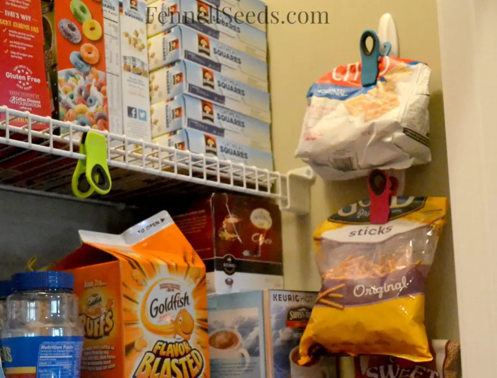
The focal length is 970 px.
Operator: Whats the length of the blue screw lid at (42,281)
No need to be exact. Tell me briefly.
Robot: 0.1 metres or so.
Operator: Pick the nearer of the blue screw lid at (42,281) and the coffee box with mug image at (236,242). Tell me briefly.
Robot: The blue screw lid, by the look of it.
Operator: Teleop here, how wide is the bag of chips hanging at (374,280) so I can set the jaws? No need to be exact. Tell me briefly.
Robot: Close to 0.2 metres.
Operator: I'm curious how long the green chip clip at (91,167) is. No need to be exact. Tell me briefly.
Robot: Somewhere around 0.1 metres.
